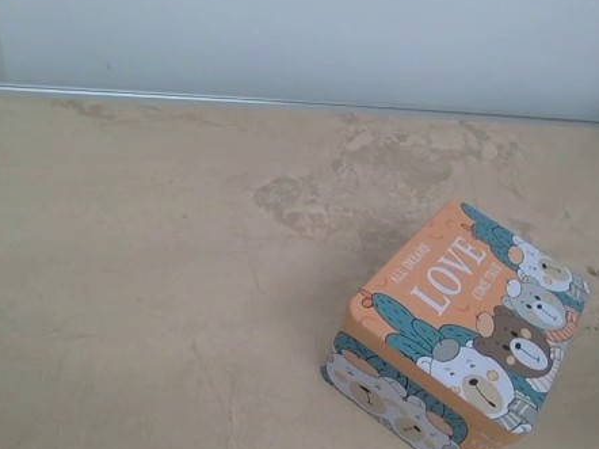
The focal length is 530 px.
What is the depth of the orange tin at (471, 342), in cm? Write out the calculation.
Physical size ≈ 12.8 cm
Edge pixels: (377, 272), (544, 398)
Apparent size = √((544 − 377)² + (398 − 272)²) = 209 px
Depth = focal length × physical size ÷ apparent size = 530 × 12.8 ÷ 209 = 32.5 cm
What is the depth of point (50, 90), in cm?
49.2
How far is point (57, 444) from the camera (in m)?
0.294
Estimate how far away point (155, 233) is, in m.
0.412
